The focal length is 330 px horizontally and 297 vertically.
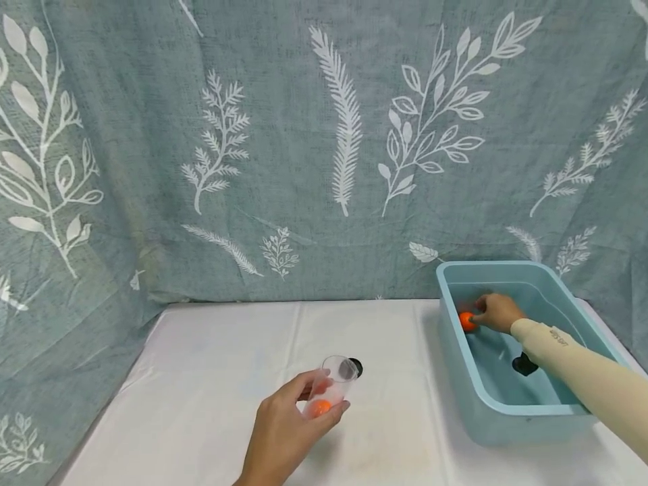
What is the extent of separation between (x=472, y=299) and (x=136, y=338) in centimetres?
66.2

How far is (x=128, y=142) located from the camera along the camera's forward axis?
22.58 inches

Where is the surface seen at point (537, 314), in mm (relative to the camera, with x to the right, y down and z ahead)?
(425, 160, 614)

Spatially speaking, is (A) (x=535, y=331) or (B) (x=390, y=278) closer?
(A) (x=535, y=331)

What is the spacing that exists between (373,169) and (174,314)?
1.831 ft

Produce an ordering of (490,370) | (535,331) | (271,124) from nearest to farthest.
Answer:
(535,331), (271,124), (490,370)

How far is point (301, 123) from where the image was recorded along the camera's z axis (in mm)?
519

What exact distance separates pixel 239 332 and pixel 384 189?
43.9 cm

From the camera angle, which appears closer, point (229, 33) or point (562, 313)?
point (229, 33)

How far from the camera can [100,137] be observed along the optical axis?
0.552 m

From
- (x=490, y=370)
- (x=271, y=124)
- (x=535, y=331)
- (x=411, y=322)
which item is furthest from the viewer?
(x=411, y=322)

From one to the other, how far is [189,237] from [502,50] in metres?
0.628

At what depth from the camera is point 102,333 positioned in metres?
0.576

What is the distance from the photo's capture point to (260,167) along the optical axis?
0.578 meters

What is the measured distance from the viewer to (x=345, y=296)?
0.781m

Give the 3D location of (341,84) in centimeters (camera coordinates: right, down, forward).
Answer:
(2.6, -25.4, 48.3)

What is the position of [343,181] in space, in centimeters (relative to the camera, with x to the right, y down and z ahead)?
(3.4, -11.7, 57.8)

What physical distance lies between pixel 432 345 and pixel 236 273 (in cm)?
43.9

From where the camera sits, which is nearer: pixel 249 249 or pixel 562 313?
pixel 562 313

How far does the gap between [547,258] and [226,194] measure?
68.4 cm

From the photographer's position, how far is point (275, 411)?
0.396 meters

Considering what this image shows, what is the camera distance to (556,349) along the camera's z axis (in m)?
0.417

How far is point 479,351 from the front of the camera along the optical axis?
65.2 centimetres
